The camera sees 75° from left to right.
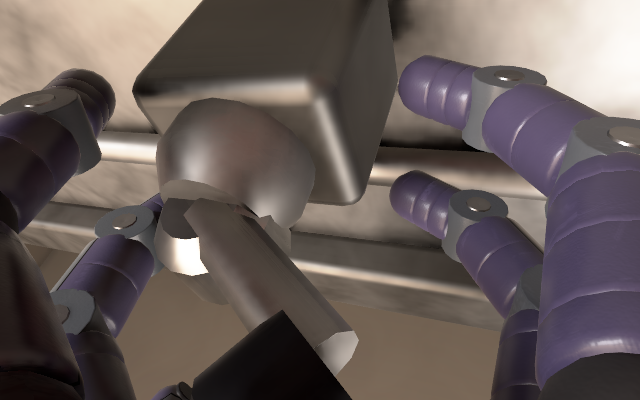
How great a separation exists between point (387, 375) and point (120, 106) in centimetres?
160.1

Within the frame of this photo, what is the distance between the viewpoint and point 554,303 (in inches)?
2.27

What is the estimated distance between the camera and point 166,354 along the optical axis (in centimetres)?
194.1

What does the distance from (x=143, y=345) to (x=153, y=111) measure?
2155 mm

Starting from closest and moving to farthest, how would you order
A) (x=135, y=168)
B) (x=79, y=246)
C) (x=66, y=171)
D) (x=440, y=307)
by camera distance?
(x=66, y=171), (x=440, y=307), (x=135, y=168), (x=79, y=246)

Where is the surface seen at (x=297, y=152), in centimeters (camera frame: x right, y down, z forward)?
(-0.7, -1.5, 12.8)

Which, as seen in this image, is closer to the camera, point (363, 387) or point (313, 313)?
point (313, 313)

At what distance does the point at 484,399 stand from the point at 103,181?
1.557 m

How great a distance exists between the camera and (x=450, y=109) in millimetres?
122

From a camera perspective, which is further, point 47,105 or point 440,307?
point 440,307

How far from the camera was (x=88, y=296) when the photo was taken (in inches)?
4.38

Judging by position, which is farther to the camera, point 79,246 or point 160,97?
point 79,246

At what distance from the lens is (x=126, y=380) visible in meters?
0.099

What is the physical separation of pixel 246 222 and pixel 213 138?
25mm

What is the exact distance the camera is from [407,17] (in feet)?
0.556

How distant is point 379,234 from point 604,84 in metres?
0.175

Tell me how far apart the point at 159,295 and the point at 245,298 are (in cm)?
227.4

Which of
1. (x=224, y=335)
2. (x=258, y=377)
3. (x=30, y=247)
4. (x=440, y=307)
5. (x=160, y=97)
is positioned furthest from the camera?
(x=30, y=247)

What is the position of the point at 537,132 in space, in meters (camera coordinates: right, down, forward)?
(0.050, -0.015, 0.095)

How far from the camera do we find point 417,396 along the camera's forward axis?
61.37 inches

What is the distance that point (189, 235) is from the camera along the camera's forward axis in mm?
118

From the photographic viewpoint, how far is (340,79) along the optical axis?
120 millimetres

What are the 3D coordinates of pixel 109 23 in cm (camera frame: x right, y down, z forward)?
(-11.3, -9.4, 22.1)
